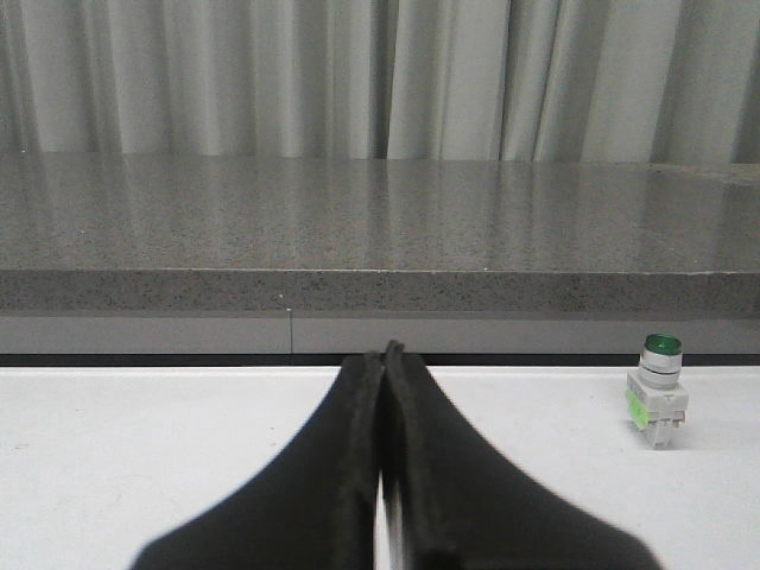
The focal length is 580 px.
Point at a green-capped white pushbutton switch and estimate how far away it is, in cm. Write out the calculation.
Pixel: (656, 397)
Opposite edges: (648, 335), (664, 446)
Apparent size = √((664 − 648)² + (446 − 335)²) = 112 px
True size ≈ 8.2 cm
Depth = focal length × true size / apparent size = 580 × 8.2 / 112 = 42.5 cm
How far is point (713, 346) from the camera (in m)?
0.555
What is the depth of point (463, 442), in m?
0.084
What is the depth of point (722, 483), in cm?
39.5
